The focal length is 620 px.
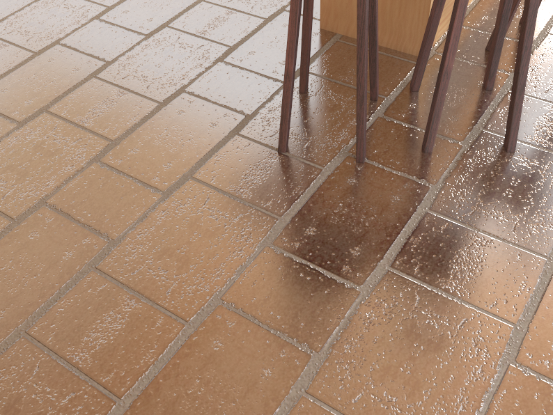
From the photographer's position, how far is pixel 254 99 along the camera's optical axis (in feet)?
8.72

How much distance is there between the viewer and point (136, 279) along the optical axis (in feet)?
6.55

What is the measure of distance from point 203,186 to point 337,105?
2.33 ft

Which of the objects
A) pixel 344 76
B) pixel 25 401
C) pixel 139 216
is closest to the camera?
pixel 25 401

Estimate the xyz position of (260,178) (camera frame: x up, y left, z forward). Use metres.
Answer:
(0.11, 0.06, 2.31)

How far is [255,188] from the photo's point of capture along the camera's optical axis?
227cm

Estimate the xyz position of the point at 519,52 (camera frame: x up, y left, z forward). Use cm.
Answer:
(53, -83, 214)

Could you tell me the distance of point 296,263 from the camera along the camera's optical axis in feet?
6.63

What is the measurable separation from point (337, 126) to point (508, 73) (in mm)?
824

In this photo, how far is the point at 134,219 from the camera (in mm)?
2184

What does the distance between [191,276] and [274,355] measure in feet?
1.30

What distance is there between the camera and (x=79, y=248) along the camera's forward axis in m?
2.10

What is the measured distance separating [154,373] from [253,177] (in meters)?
0.86

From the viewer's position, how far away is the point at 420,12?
8.85 ft

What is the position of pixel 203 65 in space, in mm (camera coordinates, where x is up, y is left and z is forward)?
(662, 339, 2862)

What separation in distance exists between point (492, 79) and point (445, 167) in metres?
0.54

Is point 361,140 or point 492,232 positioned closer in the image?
point 492,232

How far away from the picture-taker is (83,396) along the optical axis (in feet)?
5.62

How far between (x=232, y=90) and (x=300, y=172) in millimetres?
616

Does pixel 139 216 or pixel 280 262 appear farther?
pixel 139 216

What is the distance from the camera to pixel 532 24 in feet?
6.75

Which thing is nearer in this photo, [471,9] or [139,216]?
[139,216]

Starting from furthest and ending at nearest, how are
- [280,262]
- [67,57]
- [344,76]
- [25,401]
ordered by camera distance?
1. [67,57]
2. [344,76]
3. [280,262]
4. [25,401]
